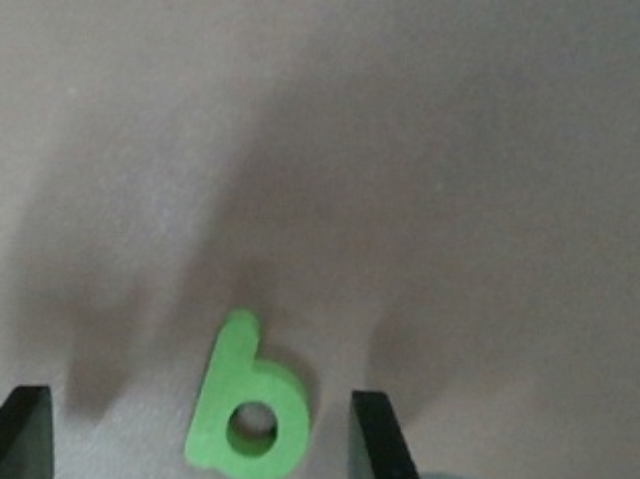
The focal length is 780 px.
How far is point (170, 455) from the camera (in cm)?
17.0
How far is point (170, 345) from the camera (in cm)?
16.8
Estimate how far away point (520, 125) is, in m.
0.16
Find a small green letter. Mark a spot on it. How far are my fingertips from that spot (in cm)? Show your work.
Where the fingertips would meet: at (198, 448), depth ~ 16.4 cm
Small green letter: at (238, 381), depth ~ 16.2 cm
Ahead = object depth - fingertip depth = 16.2 - 16.4 = -0.2 cm
Right of the fingertips ~ 0.8 cm
Down from the fingertips ~ -1.5 cm
Distance = sqrt(ahead**2 + right**2 + down**2) = sqrt((-0.2)**2 + 0.8**2 + (-1.5)**2) = 1.7 cm
